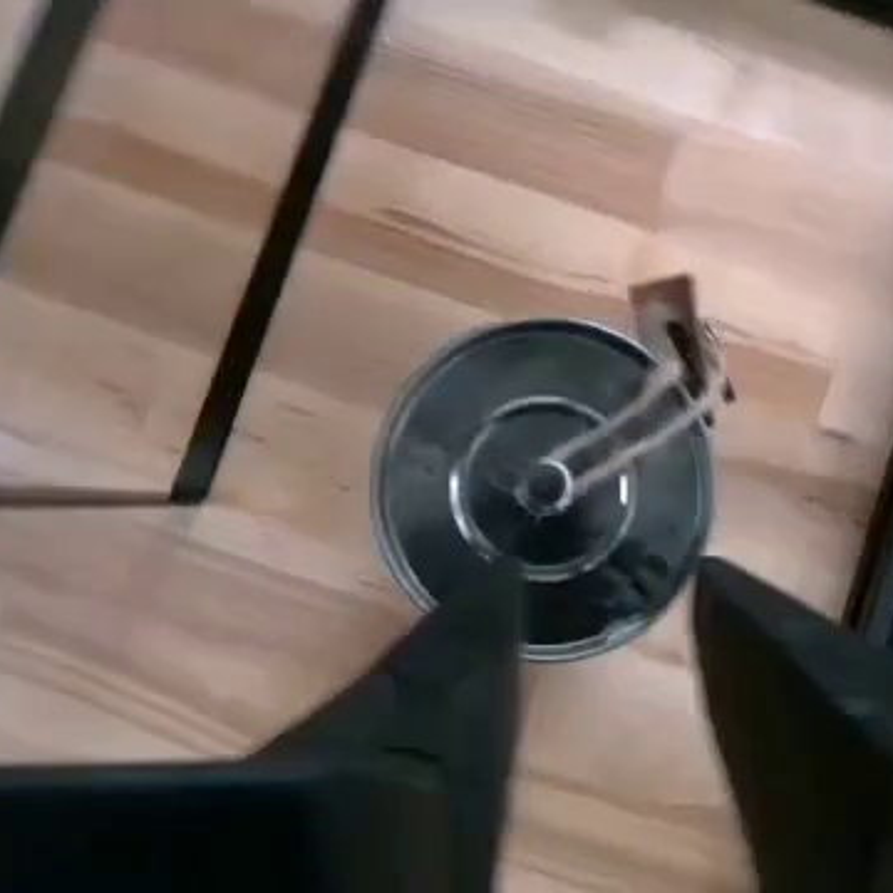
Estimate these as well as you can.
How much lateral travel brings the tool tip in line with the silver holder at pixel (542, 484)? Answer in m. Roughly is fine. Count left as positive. +0.01
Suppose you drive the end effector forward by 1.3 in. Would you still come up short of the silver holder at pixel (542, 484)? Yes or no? Yes.
